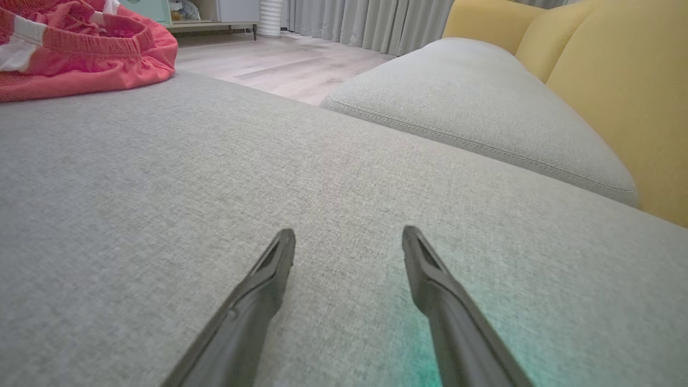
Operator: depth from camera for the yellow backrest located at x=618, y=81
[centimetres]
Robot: 60.4
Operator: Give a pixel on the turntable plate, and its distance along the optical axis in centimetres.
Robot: Not in this picture.
